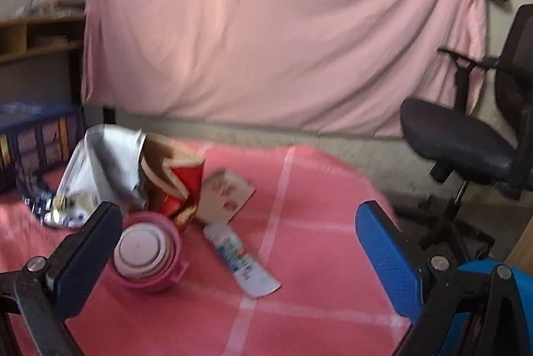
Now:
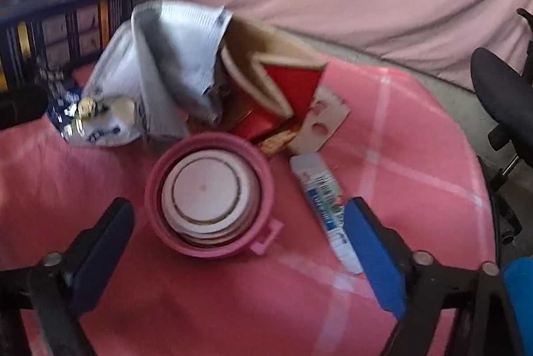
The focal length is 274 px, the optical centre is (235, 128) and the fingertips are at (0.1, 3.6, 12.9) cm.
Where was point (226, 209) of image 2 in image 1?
[153, 257]
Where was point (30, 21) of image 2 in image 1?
[9, 133]
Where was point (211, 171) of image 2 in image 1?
[142, 236]
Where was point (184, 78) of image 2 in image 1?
[122, 179]
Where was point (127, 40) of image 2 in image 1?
[83, 154]
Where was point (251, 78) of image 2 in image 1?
[161, 176]
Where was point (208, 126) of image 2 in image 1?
[140, 209]
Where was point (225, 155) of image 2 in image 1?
[150, 225]
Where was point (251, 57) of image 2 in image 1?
[162, 162]
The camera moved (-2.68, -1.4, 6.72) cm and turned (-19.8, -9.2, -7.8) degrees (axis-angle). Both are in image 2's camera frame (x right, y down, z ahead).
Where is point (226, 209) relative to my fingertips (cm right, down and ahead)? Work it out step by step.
Match in image 1: (153, 257)
Lens distortion: too large to triangulate
Depth by eye ≈ 10.4 cm
Right of the camera = (x - centre x) × depth / focal length = (226 - 235) × 10.4 / 274 = -0.3 cm
Down from the camera = (y - centre y) × depth / focal length = (209 - 128) × 10.4 / 274 = 3.1 cm
From the fingertips = (right, down, depth) - fingertips = (-0.3, 3.1, 10.4) - (0.1, 3.6, 12.9) = (-0.4, -0.5, -2.5) cm
Between the fingers? maybe
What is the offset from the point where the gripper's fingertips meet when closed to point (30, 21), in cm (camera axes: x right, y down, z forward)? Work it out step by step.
Match in image 1: (9, 133)
Lens distortion: too large to triangulate
Depth by eye ≈ 17.5 cm
Right of the camera ≈ -17.8 cm
Down from the camera ≈ -9.4 cm
From the fingertips = (right, down, depth) - fingertips = (-17.8, -9.4, 17.5) - (0.1, 3.6, 12.9) = (-17.9, -13.0, 4.6) cm
Between the fingers? no
